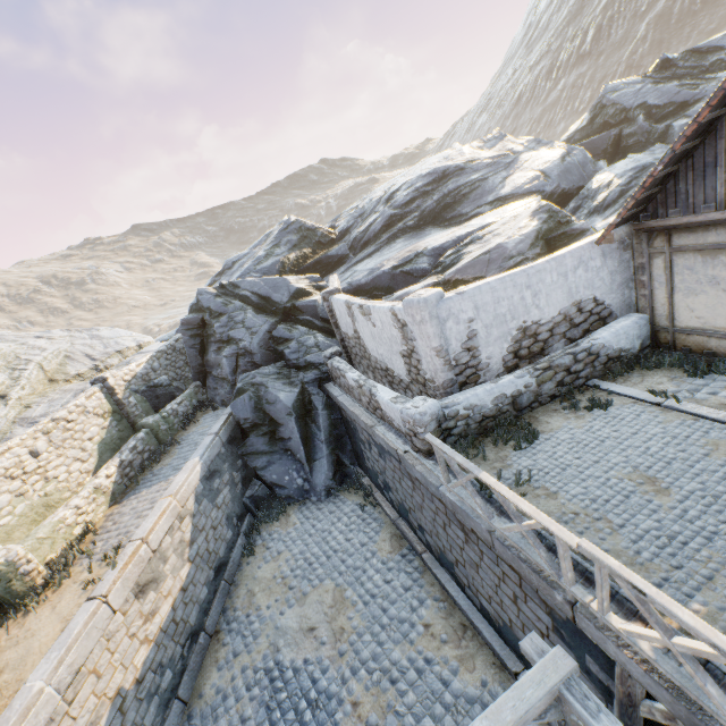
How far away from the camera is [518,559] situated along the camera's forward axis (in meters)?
5.21

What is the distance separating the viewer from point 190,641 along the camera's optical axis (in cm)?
902

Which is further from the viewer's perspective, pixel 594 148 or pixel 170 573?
pixel 594 148

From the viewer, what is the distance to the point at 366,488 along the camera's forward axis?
12.4 meters

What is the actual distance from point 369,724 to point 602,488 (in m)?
6.11

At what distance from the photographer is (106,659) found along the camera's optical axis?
7012mm

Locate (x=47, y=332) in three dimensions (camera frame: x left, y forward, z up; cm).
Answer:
(1917, 2203, 182)

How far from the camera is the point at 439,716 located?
6.54m

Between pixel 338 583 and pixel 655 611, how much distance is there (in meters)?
7.98

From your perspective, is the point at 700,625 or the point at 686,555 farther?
the point at 686,555

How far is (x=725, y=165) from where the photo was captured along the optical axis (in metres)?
5.84

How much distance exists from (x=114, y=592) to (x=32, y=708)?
192cm

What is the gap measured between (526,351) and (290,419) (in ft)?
27.5

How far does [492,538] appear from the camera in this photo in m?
5.71

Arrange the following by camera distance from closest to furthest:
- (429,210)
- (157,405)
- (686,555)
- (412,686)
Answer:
(686,555) → (412,686) → (157,405) → (429,210)

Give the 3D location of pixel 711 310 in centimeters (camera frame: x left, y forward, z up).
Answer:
(-684, 711, 103)

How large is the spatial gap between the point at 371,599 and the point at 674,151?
10.9 meters

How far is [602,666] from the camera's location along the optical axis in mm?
4633

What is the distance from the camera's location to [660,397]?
703 centimetres

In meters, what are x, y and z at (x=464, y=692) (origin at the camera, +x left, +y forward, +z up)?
(-1.88, 6.72, -6.10)

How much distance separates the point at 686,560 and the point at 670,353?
16.4ft

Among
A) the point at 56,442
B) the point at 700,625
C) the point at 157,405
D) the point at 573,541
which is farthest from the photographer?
the point at 157,405

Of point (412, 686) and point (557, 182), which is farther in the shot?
point (557, 182)
